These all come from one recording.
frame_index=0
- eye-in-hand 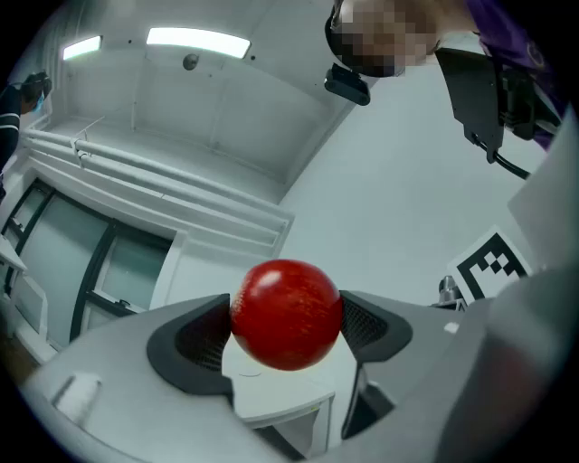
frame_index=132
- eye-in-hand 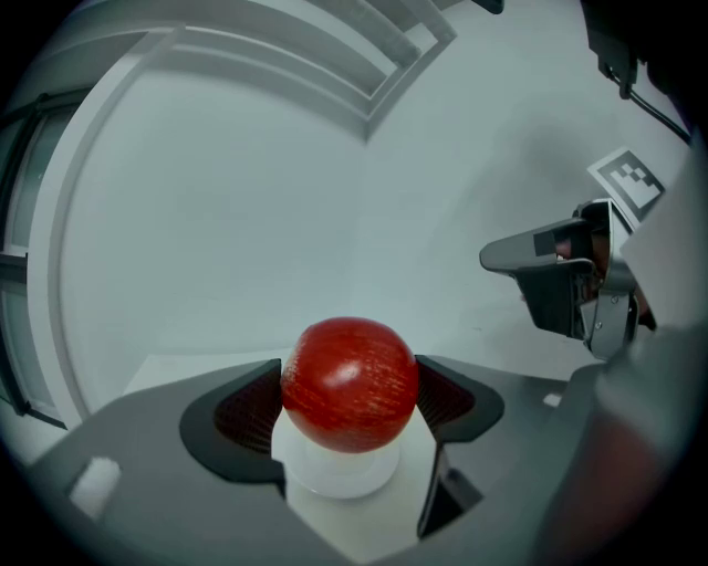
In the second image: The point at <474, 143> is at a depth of 12 inches.
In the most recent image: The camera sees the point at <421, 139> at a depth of 16 inches.
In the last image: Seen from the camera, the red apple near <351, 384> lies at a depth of 2 inches.
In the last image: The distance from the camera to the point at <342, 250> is 23 inches.
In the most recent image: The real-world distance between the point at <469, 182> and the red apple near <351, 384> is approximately 18 inches.
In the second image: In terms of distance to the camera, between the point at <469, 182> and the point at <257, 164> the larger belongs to the point at <257, 164>.
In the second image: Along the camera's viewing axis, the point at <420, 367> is 3 inches out.
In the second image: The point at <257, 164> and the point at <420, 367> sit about 22 inches from each other.
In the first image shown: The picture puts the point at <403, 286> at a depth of 14 inches.
